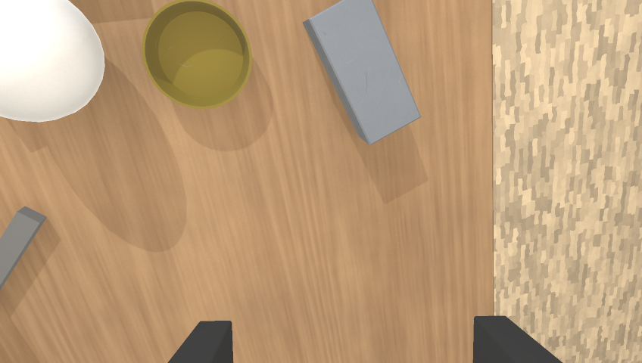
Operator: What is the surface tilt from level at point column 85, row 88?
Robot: Approximately 76 deg
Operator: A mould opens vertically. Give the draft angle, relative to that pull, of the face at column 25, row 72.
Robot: Approximately 67 deg
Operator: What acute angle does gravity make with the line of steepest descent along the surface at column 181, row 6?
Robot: Approximately 14 deg
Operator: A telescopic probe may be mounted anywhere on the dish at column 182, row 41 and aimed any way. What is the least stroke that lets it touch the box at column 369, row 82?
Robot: Approximately 3 cm
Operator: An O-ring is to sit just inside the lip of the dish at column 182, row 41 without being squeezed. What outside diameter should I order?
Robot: Approximately 5 cm
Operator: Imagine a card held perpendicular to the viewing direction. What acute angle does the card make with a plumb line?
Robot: Approximately 69 deg
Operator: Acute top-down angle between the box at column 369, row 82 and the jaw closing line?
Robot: Approximately 63 deg
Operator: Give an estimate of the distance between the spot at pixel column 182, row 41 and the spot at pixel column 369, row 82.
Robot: Approximately 10 cm
